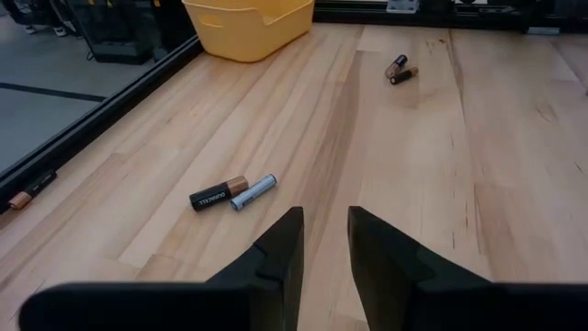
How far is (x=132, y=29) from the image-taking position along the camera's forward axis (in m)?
2.318

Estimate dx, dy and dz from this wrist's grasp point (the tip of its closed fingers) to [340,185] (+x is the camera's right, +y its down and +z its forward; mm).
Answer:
(28, -4, 149)

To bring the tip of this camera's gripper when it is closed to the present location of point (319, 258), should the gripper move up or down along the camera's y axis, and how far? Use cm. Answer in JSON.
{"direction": "down", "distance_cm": 4.4}

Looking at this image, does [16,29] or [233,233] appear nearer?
[233,233]

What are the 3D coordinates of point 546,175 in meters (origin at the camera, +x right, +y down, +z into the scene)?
(0.215, 0.006, 0.253)

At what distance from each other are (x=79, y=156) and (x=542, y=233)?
419 millimetres

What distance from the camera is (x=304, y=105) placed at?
13.88 inches

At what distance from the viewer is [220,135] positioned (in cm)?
32.0

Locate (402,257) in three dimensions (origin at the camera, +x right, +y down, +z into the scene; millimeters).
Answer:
(24, 20, 67)

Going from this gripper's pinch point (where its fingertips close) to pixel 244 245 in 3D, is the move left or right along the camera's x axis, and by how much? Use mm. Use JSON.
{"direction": "left", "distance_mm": 48}

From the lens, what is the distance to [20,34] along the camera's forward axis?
3.128m

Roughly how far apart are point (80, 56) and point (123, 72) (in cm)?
66.0

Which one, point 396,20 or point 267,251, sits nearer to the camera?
point 267,251

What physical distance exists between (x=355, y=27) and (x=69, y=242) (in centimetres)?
51.3

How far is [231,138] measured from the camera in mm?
314

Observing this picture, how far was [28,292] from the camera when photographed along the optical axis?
20.3 cm

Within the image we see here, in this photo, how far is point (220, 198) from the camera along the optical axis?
0.248 m

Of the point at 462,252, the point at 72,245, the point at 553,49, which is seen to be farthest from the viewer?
the point at 553,49

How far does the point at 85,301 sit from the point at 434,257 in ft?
0.212

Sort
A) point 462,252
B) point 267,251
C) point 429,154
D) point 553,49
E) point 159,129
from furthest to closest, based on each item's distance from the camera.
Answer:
point 553,49 > point 159,129 > point 429,154 > point 462,252 > point 267,251

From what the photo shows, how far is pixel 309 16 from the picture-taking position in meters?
0.504

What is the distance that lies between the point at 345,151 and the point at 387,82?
0.149 meters

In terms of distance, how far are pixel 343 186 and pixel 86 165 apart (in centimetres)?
25.5

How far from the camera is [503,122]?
30.9cm

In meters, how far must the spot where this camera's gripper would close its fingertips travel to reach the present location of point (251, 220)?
0.137

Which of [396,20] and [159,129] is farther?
[396,20]

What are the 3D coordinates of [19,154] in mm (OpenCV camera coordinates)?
(-1534, -74, 1636)
